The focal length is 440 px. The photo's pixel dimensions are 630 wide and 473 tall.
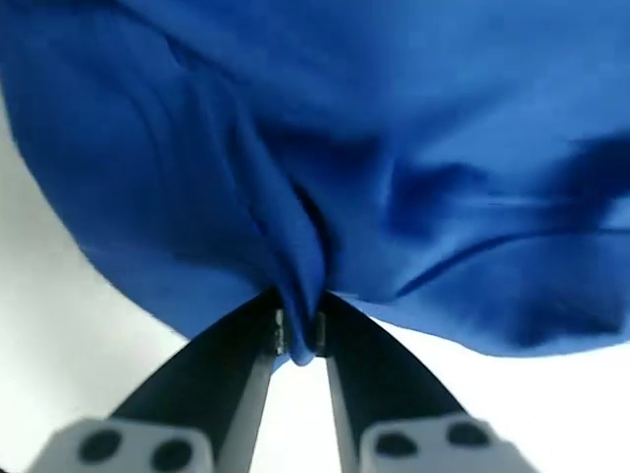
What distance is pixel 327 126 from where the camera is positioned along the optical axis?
137 mm

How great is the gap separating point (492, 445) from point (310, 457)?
0.455 feet

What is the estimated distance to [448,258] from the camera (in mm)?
151

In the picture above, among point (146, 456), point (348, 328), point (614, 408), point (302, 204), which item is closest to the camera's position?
point (146, 456)

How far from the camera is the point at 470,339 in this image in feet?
0.520

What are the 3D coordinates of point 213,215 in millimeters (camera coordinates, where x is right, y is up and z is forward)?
(-36, 7, 143)

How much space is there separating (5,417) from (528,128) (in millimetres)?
232

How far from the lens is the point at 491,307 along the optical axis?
15.6 centimetres

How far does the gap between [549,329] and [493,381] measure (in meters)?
0.033

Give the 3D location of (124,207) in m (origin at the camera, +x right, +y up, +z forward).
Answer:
(-0.064, 0.009, 0.142)

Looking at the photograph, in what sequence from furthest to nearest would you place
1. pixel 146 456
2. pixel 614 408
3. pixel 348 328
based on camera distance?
pixel 614 408 > pixel 348 328 > pixel 146 456

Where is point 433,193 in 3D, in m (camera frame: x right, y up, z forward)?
(0.035, 0.014, 0.145)

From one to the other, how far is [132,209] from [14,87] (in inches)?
1.82

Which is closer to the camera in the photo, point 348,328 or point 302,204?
point 348,328

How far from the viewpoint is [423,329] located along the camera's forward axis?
0.516 feet

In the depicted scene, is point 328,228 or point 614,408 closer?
point 328,228

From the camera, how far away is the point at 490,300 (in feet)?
0.511

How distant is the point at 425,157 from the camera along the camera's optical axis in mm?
140

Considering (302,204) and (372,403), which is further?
(302,204)

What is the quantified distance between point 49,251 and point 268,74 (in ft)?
0.316

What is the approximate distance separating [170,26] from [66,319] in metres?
0.112

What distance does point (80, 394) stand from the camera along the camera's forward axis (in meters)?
0.180

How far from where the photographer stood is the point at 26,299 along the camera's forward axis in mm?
161
